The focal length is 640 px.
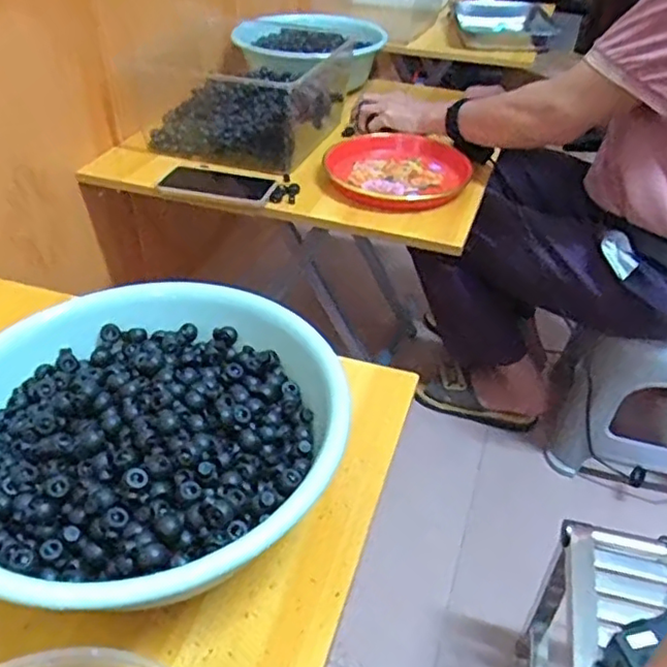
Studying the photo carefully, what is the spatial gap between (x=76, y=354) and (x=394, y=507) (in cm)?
70.8

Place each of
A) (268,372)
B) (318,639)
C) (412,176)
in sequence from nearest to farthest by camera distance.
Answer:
(318,639), (268,372), (412,176)

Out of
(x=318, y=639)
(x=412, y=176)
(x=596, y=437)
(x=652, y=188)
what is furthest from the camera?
(x=596, y=437)

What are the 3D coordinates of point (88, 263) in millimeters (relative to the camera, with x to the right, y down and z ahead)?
(-399, -113, 1035)

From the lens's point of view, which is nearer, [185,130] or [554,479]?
[185,130]

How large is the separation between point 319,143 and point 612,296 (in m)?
0.554

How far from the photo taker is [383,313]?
4.862 feet

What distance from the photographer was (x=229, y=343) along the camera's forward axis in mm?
583

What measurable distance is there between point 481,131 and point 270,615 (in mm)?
771

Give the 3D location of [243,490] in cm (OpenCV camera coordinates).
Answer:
(-6.3, 11.0, 44.3)

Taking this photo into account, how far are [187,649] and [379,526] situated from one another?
0.681 metres

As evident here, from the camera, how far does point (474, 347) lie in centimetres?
123.6

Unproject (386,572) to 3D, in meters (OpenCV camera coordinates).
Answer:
(0.084, 0.378, 1.006)

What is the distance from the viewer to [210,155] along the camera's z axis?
989 millimetres

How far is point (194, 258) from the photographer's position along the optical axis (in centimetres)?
121.8

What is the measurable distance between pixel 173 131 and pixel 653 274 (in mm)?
767

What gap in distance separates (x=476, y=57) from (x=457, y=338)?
68.6cm

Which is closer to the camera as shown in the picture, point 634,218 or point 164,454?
point 164,454

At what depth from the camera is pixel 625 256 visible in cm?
93.3

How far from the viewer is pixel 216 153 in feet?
3.241

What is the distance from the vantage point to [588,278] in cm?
96.2

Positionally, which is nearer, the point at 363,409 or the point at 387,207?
the point at 363,409

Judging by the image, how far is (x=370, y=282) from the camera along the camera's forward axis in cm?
143.4
